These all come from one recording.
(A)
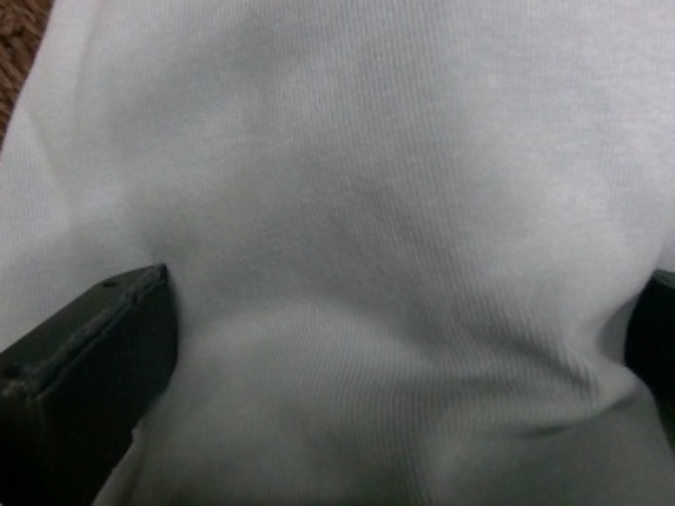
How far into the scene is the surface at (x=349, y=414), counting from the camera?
7.9 cm
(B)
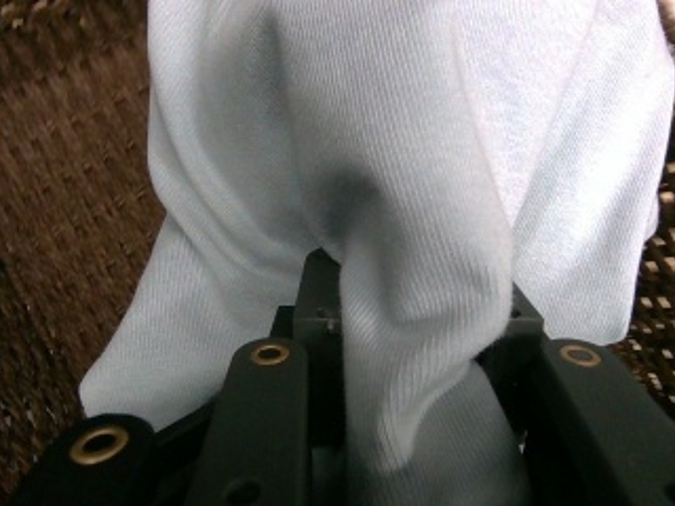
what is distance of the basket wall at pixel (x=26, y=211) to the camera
23.9 cm
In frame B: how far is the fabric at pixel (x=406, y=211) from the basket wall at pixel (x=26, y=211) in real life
23.7 cm
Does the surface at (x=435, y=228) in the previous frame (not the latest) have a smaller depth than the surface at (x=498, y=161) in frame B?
Yes
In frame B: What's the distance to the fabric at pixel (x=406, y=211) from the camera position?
7.4 cm
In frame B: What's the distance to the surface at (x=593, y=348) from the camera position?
7.5 cm
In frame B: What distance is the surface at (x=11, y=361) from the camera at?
19.9 cm
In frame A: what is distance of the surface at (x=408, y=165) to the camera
7.3 cm
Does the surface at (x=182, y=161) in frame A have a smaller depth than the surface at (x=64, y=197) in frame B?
Yes
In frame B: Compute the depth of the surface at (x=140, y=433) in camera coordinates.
6.2 cm
